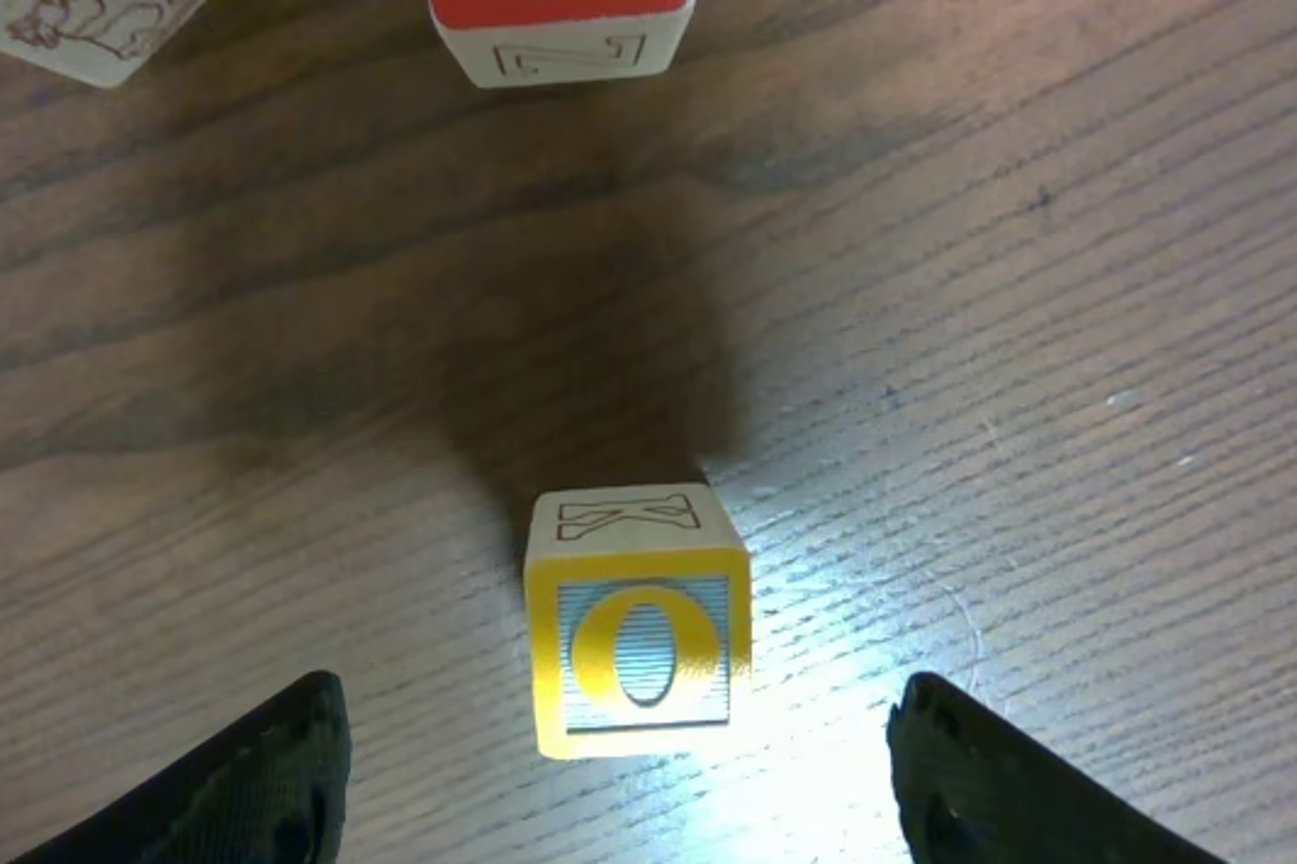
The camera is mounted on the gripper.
With respect to the cube at pixel <91, 37>, the block at pixel <638, 558> is positioned to the right in the frame.
In image terms, the vertical direction the cube at pixel <91, 37> must move to reach the block at pixel <638, 558> is down.
